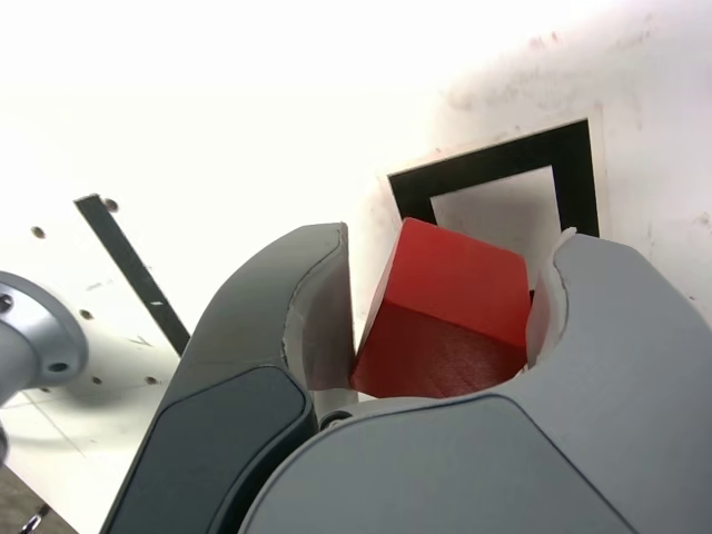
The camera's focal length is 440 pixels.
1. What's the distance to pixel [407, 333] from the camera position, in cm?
Approximately 11 centimeters.
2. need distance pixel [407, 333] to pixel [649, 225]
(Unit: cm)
18 centimeters
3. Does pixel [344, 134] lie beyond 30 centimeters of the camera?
Nope.
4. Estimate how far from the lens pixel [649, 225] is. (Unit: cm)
Close to 22 centimeters.
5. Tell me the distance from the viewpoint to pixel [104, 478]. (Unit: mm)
Depth: 431 millimeters.
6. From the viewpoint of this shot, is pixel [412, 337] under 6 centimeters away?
Nope.
